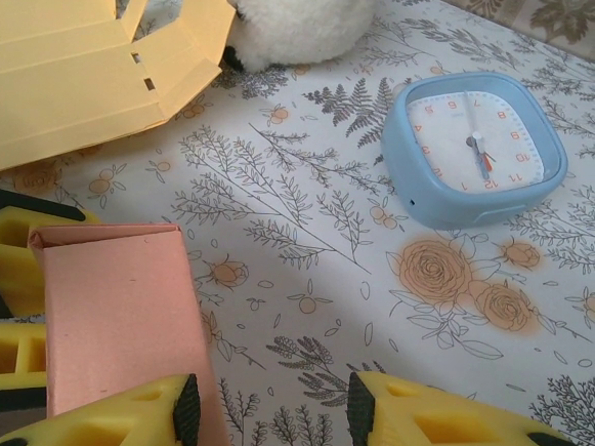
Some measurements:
<question>how far is the small blue rounded-square clock away from the gripper tips
Report lengths in mm. Number only.</question>
<answer>206</answer>
<question>What is the two-direction offset between the gripper axis and the white plush toy in mm? Number only. Positive means right and up.</question>
<answer>(+7, +86)</answer>
<question>How much lateral travel brings the tool tip in line with the paper box seen at 125,329 in mm? Number only. Use signs: + is right.</question>
<answer>-39</answer>
<question>remaining fingertip advance to the white plush toy in mm? Number only.</question>
<answer>228</answer>
